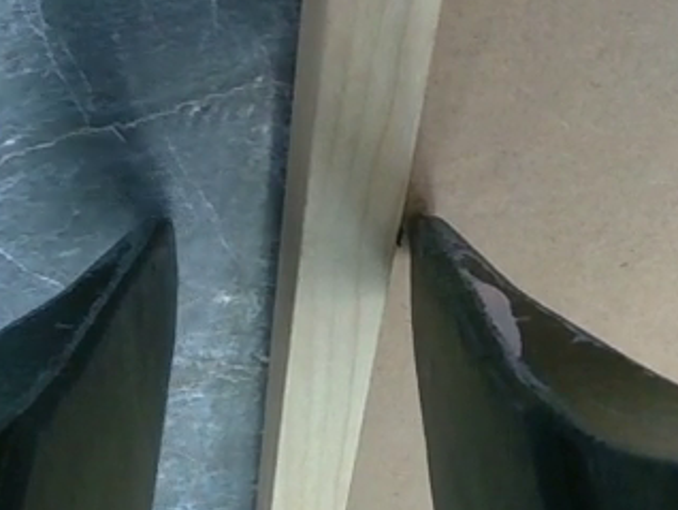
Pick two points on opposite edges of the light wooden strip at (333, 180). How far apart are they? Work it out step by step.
True size ≈ 1.7 cm
Endpoints: (288, 176), (405, 187)
Apparent size = sqrt((405 - 288)^2 + (187 - 176)^2) = 118 px
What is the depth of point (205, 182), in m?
0.148
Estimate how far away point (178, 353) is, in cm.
17.0
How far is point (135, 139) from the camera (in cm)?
14.1
